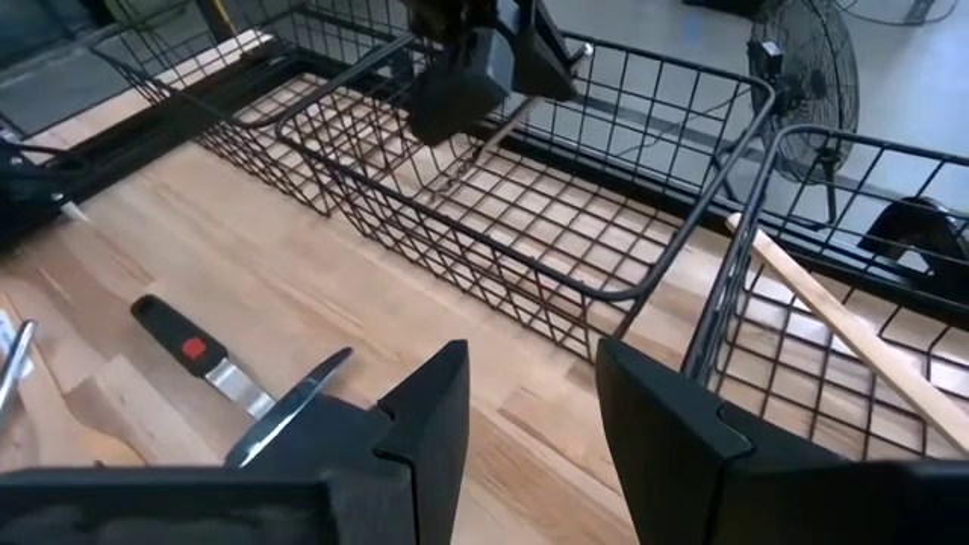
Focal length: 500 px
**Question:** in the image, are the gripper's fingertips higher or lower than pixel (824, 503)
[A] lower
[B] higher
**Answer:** B

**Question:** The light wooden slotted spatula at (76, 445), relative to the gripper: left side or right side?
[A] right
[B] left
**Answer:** B

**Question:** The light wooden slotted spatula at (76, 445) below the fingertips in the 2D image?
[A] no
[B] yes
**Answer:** B

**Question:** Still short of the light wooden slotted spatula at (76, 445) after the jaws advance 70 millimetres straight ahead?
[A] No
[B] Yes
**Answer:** B

